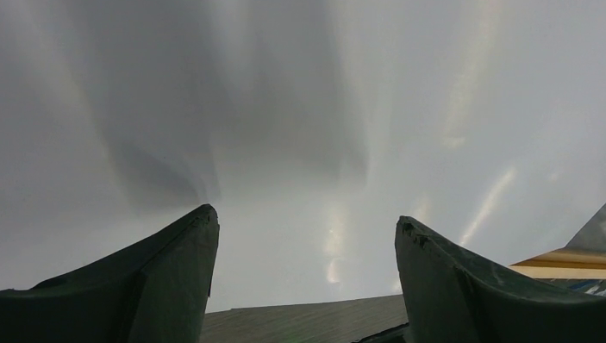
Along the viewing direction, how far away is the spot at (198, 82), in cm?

I'd estimate 12.6 cm.

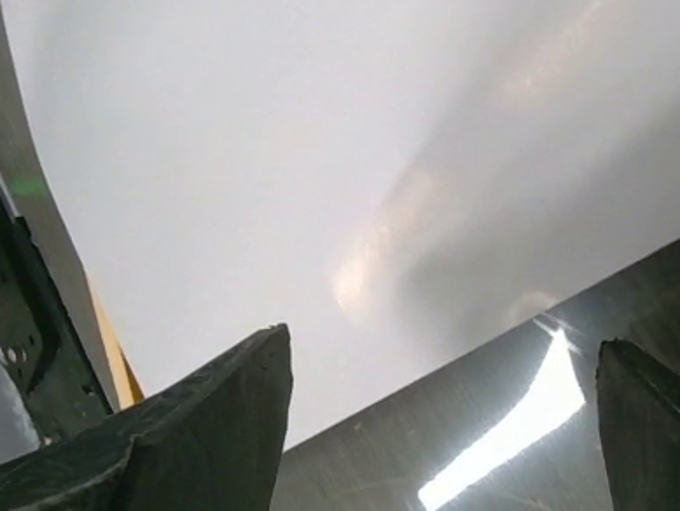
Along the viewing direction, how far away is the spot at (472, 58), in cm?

I'd estimate 16.6 cm.

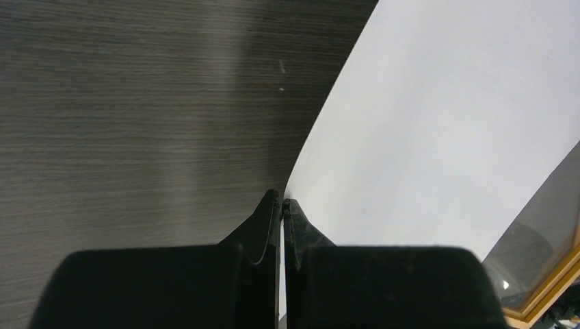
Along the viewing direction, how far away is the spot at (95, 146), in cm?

I'd estimate 21.7 cm.

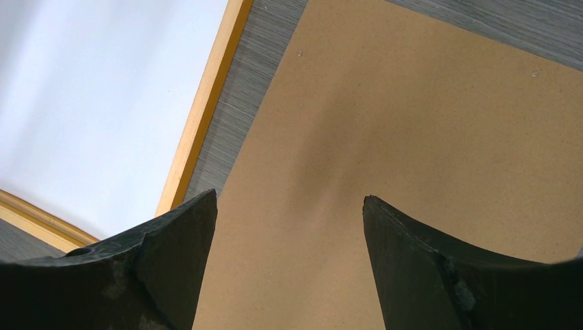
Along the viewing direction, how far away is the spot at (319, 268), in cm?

I'd estimate 29.0 cm.

